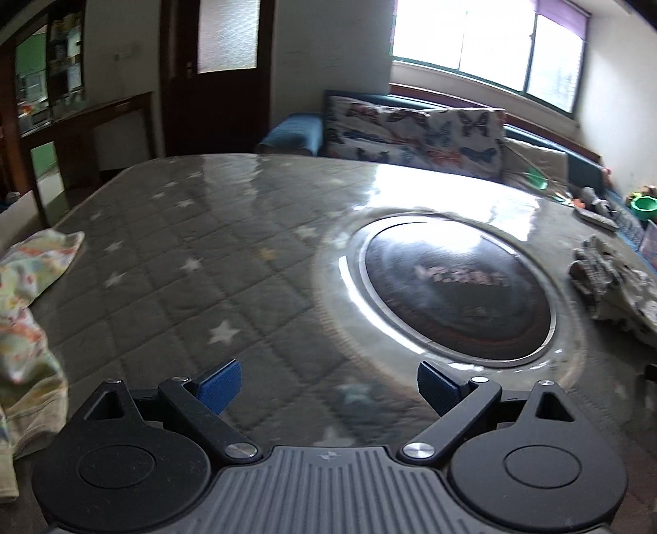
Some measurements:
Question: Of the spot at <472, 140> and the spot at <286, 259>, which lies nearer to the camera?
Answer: The spot at <286, 259>

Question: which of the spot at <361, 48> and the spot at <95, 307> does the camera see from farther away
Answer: The spot at <361, 48>

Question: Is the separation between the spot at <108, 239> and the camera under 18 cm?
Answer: No

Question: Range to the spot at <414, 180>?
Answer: About 52.8 cm

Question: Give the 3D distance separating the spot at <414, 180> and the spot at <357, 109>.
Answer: About 136.6 cm

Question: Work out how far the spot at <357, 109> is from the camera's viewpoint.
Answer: About 158.3 cm

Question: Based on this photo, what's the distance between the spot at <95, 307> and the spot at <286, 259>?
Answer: About 20.7 cm

